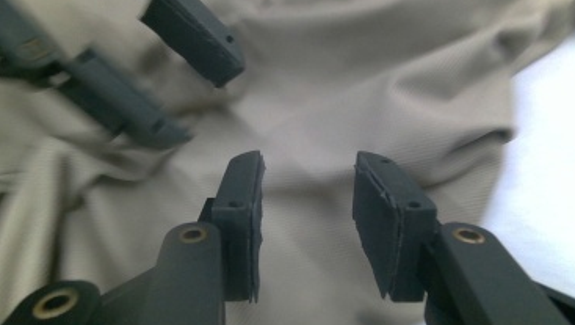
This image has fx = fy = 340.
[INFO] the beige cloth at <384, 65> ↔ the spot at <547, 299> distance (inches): 4
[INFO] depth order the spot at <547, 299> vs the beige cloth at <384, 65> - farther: beige cloth at <384, 65>
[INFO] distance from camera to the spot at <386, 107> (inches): 5
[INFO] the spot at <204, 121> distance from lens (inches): 6
